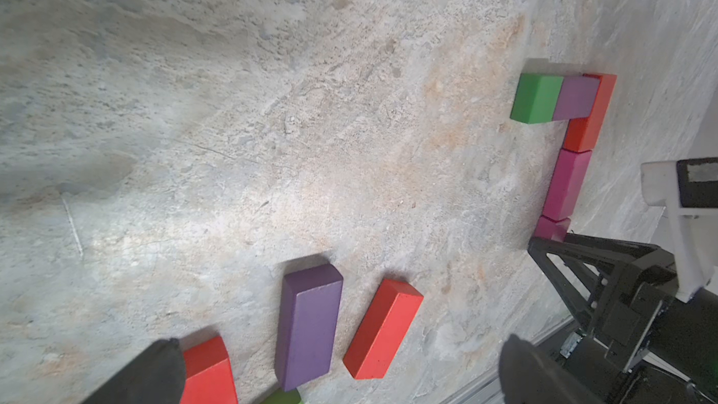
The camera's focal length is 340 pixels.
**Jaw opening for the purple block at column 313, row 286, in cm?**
3.0 cm

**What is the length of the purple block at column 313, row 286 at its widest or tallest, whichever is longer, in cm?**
6.0 cm

